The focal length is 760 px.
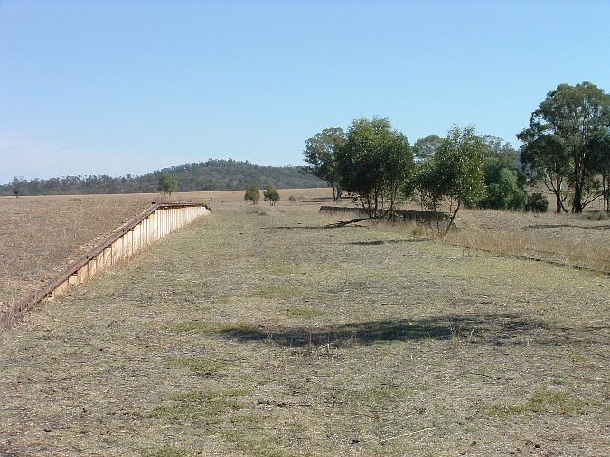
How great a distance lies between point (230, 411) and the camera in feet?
21.7

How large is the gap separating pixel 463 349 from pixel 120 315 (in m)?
5.36

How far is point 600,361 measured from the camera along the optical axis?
827 centimetres

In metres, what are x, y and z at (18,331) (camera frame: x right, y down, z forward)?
(-3.79, 1.36, 10.05)

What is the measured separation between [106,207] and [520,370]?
30.3 metres

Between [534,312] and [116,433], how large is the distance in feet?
25.0

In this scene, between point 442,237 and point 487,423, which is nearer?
point 487,423

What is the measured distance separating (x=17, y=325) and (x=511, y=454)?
726 cm

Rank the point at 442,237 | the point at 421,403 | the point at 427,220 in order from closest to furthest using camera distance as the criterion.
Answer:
1. the point at 421,403
2. the point at 442,237
3. the point at 427,220

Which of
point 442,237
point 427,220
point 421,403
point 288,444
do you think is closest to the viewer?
point 288,444

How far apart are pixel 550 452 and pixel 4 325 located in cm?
736

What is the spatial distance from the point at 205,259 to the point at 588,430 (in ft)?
53.8

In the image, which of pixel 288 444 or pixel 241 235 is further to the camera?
pixel 241 235

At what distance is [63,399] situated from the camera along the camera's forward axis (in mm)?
6977

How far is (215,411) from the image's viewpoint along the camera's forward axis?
21.7 ft

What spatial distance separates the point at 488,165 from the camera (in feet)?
211

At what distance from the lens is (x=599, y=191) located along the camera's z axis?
219ft

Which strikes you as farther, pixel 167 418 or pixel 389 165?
pixel 389 165

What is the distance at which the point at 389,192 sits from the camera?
43500 millimetres

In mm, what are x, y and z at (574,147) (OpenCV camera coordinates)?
(22598, -6787, 63844)

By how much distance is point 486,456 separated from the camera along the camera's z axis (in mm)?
5473

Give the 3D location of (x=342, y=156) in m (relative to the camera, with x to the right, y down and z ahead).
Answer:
(2.15, -4.07, 43.06)

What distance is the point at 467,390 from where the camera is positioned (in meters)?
7.24
